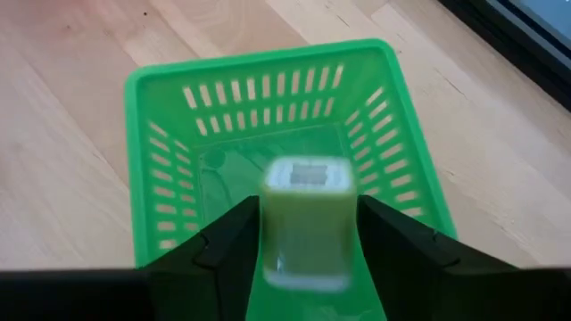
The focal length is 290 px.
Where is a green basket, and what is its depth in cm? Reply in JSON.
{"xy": [227, 112], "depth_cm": 14.7}
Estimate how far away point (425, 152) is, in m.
0.117
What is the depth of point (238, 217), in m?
0.085
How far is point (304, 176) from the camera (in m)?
0.088
